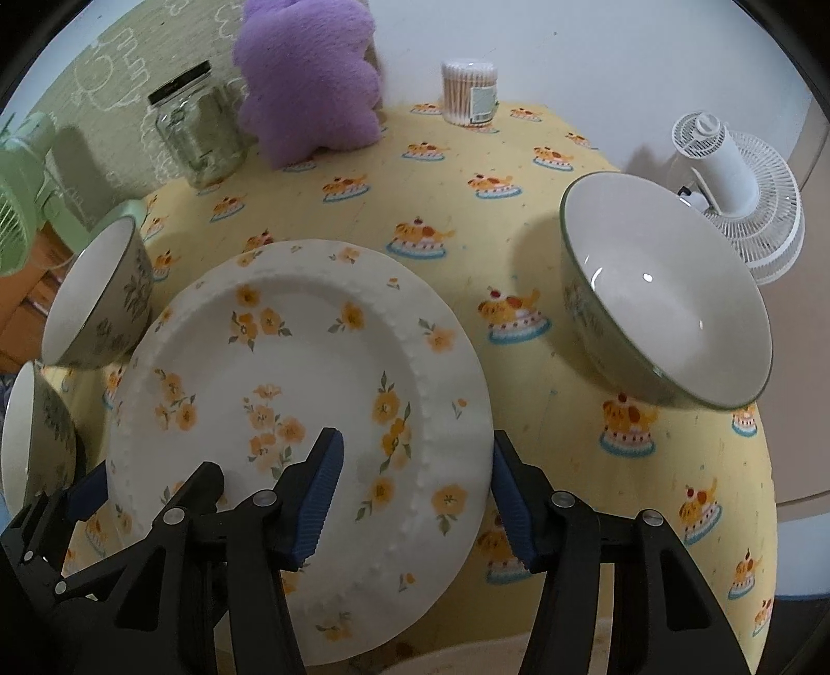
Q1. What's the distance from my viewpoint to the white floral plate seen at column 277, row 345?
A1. 155 millimeters

